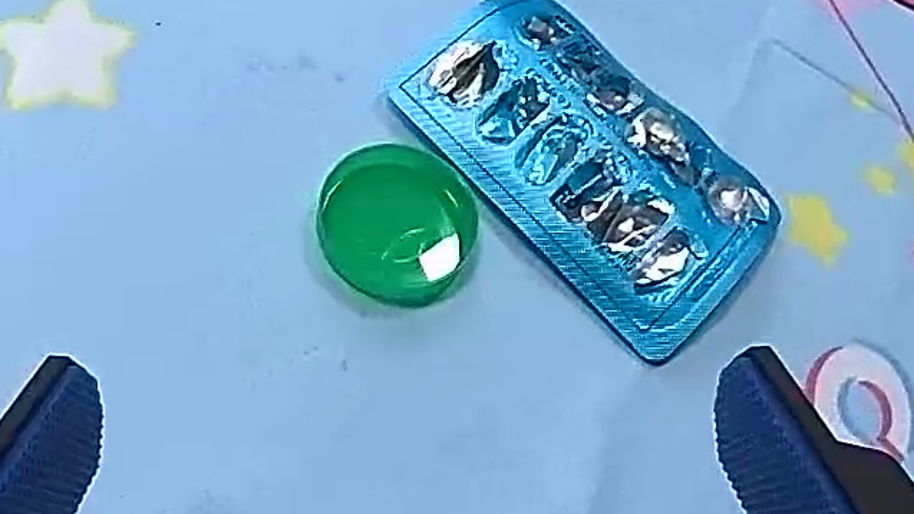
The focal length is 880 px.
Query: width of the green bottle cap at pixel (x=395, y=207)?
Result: 0.038 m
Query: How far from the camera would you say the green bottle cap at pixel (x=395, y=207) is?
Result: 0.204 m
